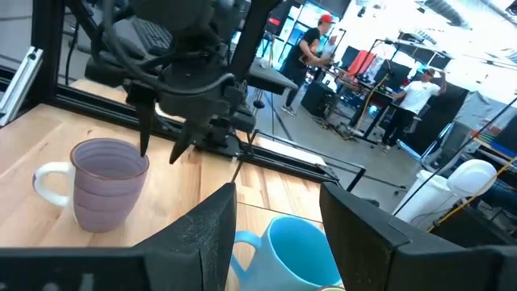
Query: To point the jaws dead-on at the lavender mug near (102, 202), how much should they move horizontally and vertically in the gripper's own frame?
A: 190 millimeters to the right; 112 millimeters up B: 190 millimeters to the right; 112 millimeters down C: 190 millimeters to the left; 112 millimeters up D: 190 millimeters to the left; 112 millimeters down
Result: D
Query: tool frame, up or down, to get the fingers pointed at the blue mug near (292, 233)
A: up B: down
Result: B
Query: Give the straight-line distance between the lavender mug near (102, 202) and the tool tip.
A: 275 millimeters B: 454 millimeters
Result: A
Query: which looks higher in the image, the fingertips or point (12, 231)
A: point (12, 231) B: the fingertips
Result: B
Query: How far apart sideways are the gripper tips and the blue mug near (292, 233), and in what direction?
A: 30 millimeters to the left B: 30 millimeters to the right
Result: B
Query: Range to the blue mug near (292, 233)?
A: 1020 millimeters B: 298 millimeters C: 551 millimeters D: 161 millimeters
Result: B
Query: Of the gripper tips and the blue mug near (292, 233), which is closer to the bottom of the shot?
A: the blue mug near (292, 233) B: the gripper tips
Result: A
